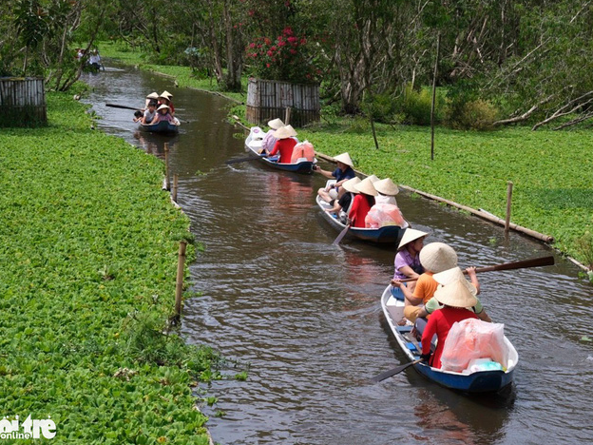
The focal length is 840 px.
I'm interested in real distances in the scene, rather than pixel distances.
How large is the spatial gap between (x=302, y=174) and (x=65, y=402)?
14037 mm

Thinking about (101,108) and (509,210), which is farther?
(101,108)

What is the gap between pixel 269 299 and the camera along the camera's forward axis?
11921mm

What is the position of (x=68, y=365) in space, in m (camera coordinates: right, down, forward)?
(-2.31, 1.45, 8.53)

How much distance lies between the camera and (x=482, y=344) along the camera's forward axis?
893cm

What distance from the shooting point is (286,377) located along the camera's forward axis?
9.45 metres

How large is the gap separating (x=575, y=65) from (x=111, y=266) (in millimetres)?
22177

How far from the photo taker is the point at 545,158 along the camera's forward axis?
22755 millimetres

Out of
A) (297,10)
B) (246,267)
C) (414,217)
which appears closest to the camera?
(246,267)

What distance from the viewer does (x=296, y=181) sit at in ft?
67.5

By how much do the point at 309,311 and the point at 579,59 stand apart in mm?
21274

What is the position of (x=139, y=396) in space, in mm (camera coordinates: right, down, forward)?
(-1516, 1672, 8081)

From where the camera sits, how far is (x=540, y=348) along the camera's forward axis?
10529 mm

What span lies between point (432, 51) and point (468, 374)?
28.9 metres

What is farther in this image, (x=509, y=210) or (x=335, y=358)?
(x=509, y=210)

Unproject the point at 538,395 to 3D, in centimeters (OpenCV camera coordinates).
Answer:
(267, 191, 925)

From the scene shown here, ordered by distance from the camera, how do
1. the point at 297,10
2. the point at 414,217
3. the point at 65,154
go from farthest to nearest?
the point at 297,10, the point at 65,154, the point at 414,217

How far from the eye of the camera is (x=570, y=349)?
10528mm

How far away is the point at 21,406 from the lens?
7453 millimetres

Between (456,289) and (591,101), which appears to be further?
(591,101)

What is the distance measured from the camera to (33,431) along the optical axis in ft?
23.3

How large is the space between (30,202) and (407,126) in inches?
653

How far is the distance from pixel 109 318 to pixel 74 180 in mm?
8023
